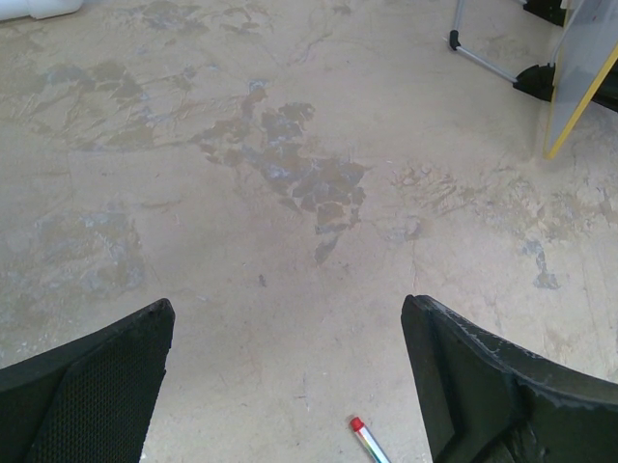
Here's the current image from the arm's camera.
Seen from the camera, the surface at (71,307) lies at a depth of 32.4 centimetres.
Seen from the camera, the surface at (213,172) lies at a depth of 38.9 centimetres.
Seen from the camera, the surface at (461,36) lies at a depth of 52.8 centimetres.
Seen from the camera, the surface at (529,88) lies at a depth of 51.7 centimetres.
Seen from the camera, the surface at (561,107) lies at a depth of 44.0 centimetres.
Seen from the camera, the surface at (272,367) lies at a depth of 34.3 centimetres.
